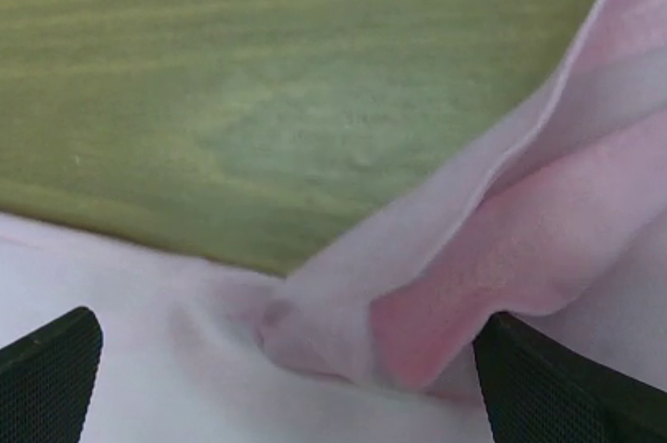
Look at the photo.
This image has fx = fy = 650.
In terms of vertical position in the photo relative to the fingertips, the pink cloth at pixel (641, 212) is further up.
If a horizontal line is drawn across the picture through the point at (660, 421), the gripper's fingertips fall above it.
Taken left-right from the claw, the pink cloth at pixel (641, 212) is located 3 inches to the right.
